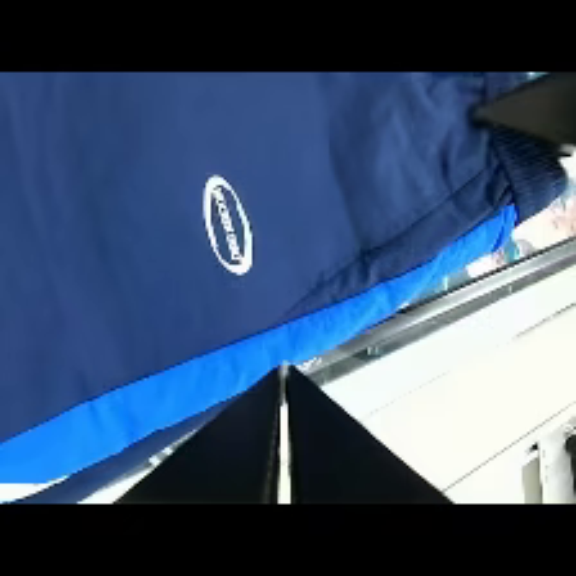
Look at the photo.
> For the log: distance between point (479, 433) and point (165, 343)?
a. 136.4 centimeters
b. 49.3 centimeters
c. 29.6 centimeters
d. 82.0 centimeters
c
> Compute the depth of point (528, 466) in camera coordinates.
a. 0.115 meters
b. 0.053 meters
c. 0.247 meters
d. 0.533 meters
d
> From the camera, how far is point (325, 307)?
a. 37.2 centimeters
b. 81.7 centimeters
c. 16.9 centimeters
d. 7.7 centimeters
a
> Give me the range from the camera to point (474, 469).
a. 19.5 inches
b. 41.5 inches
a
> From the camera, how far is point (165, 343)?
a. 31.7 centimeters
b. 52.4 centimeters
a
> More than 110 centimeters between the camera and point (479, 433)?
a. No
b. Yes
a
